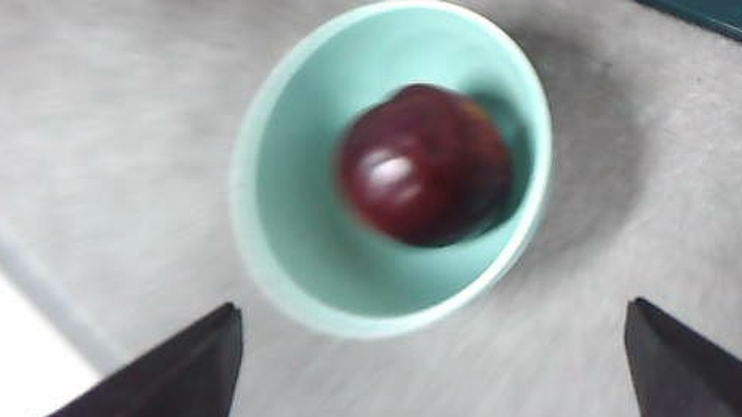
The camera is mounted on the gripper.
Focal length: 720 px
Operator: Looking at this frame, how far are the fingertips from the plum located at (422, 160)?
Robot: Looks like 0.119 metres.
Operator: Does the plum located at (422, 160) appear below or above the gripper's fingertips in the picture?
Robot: In the picture, the plum located at (422, 160) is above the gripper's fingertips.
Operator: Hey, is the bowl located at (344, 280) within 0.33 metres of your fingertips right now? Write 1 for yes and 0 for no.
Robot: 1
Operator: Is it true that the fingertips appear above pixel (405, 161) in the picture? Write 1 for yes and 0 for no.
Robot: 0.
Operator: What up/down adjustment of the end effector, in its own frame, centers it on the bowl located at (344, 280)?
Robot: It's 0.068 metres down in the gripper's frame.
